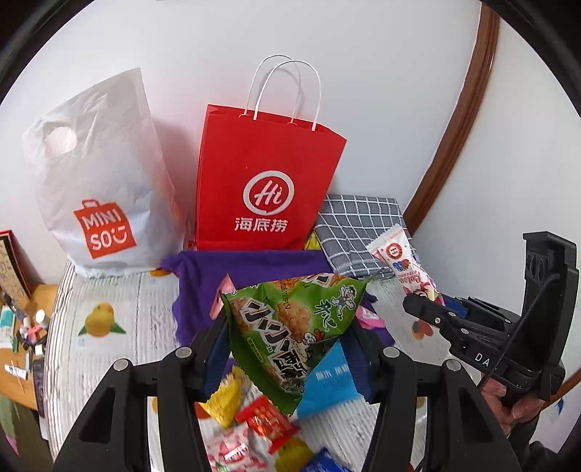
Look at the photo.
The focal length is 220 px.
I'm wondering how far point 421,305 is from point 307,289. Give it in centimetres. 12.3 cm
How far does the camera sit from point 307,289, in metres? 0.101 m
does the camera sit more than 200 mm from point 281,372 nope
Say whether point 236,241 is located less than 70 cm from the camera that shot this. yep
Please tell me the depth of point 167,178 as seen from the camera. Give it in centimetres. 31.3 cm
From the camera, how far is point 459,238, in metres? 0.570 m
